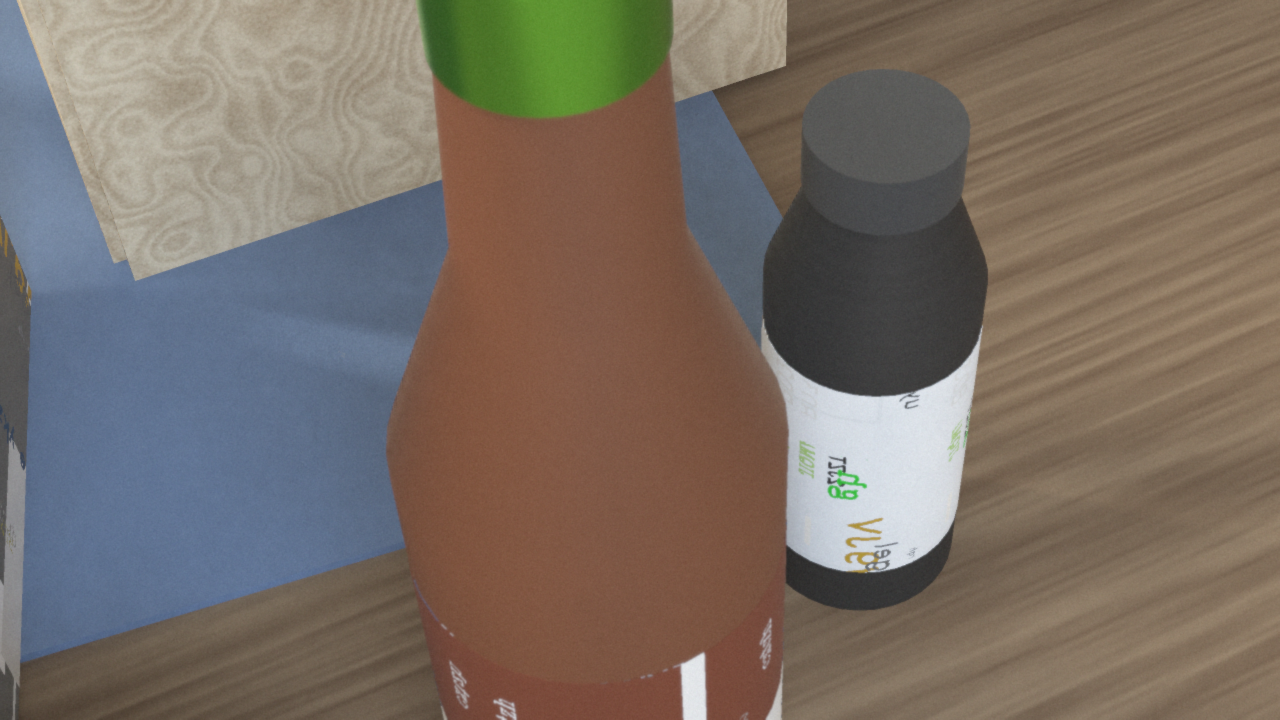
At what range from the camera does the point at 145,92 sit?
1.519 ft

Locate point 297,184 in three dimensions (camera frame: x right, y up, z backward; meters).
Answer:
(-0.088, 0.045, -0.503)

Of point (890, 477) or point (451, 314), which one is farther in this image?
point (890, 477)

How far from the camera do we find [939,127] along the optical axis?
1.151ft

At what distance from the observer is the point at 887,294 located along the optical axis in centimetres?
36.0

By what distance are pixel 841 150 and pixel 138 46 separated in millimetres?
188

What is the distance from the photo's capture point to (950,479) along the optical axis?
0.410 meters

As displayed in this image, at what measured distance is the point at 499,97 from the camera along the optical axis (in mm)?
224

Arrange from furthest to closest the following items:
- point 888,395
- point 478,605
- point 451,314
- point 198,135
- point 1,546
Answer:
point 198,135, point 1,546, point 888,395, point 478,605, point 451,314

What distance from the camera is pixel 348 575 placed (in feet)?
1.457

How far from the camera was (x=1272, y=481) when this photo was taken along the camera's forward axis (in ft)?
1.479

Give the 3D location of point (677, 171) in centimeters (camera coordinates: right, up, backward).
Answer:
(0.5, 2.4, -24.8)

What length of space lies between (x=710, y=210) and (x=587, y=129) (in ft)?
0.933

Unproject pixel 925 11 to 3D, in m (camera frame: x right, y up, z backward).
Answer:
(0.082, 0.100, -0.563)

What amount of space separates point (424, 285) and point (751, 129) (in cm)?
10.2

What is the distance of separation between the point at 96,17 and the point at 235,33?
3.3 cm

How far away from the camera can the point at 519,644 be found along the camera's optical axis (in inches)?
11.25

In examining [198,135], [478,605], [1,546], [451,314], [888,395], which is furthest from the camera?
[198,135]

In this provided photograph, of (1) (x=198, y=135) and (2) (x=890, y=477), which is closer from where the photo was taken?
(2) (x=890, y=477)

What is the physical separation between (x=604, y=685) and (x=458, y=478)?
4.3 cm

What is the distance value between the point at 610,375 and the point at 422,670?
18.8 centimetres

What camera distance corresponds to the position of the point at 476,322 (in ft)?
0.843

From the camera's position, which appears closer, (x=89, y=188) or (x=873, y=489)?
(x=873, y=489)
